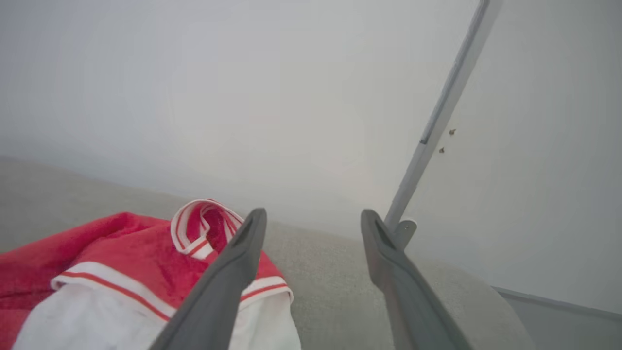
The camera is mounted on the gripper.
**Is the surface at [406, 99] farther from the camera than the surface at [305, 290], or is it the other way around?**
The surface at [406, 99].

**Given the surface at [146, 38] and the surface at [450, 113], return the one closer to the camera.**
The surface at [146, 38].

**Give the depth of the surface at [572, 78] relative to the camera.**
13.5 inches.

**how far the surface at [146, 38] from the surface at [406, 99]**
15.3 inches.

**Give an estimate of the distance between the surface at [305, 290] and the surface at [572, 78].**
19.5 inches.

**How far away does the surface at [527, 89] sit from the point where this was shot?**
14.2 inches.

